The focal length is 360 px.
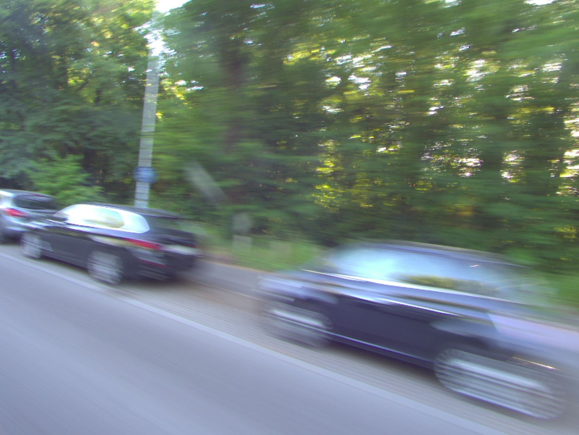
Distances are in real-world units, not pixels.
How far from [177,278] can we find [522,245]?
43.8 ft

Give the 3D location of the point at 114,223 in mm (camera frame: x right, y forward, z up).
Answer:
(-3368, 6832, -109)

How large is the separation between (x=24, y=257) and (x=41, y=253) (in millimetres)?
874

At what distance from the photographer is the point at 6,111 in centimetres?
1884

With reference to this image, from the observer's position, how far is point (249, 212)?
12026mm

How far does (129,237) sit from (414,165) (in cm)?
1259

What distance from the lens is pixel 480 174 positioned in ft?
45.2

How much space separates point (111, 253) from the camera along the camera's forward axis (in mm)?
6651

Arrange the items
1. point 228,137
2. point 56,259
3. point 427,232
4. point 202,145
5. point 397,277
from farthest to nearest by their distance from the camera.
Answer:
point 427,232 → point 228,137 → point 202,145 → point 56,259 → point 397,277

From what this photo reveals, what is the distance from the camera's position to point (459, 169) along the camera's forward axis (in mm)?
17830

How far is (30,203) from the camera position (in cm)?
1012

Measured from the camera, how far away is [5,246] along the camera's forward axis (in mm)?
9788

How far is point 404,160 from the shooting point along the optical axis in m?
15.7

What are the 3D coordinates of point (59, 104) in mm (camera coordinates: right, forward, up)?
(-12893, 19948, 6061)

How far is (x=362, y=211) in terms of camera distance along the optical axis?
1819 centimetres

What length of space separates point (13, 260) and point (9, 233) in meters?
2.00

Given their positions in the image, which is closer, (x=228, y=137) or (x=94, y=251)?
(x=94, y=251)

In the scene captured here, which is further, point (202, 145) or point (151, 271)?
point (202, 145)

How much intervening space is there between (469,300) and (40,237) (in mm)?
8394

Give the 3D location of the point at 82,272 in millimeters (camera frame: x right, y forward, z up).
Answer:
(-4489, 7658, -1153)

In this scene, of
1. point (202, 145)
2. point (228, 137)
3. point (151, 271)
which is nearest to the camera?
point (151, 271)

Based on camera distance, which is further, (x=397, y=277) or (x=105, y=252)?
(x=105, y=252)

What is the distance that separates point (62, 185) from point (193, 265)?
1418 centimetres
